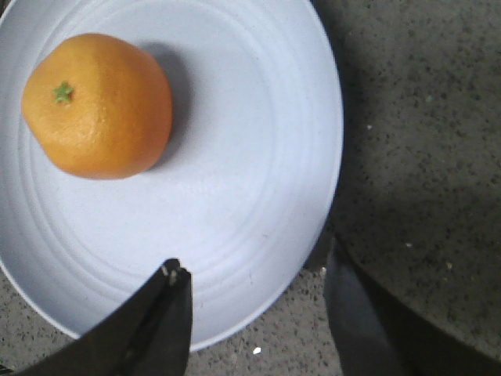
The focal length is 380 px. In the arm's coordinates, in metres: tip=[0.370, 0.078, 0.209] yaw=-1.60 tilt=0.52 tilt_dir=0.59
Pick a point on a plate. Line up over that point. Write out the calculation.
Plate: pixel (233, 201)
Where the gripper would land: (300, 256)
Offset right in the picture: about -0.044 m
Offset up in the picture: about 0.025 m
Picture right, in the arm's axes = (cos(yaw), sin(yaw)) = (cos(-1.60), sin(-1.60)) = (-0.029, -1.000)
Picture up, in the arm's axes = (-sin(yaw), cos(yaw)) = (1.000, -0.029)
Move = offset right * picture right + offset up * picture up = -0.044 * (-0.029, -1.000) + 0.025 * (1.000, -0.029) = (0.026, 0.043) m
Goal = tip + move = (0.370, 0.078) + (0.026, 0.043) = (0.396, 0.121) m
Distance to move = sqrt(0.026^2 + 0.043^2) = 0.050 m
Lined up before the move (within 0.02 m)? 0.050 >= 0.02, so no
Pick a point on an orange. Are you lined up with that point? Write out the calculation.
Orange: pixel (96, 103)
Where the gripper would land: (300, 256)
Offset right in the picture: about -0.084 m
Offset up in the picture: about 0.071 m
Picture right, in the arm's axes = (cos(yaw), sin(yaw)) = (cos(-1.60), sin(-1.60)) = (-0.029, -1.000)
Picture up, in the arm's axes = (-sin(yaw), cos(yaw)) = (1.000, -0.029)
Move = offset right * picture right + offset up * picture up = -0.084 * (-0.029, -1.000) + 0.071 * (1.000, -0.029) = (0.073, 0.082) m
Goal = tip + move = (0.370, 0.078) + (0.073, 0.082) = (0.443, 0.160) m
Distance to move = sqrt(0.073^2 + 0.082^2) = 0.110 m
Lined up (within 0.02 m)? 0.110 >= 0.02, so no
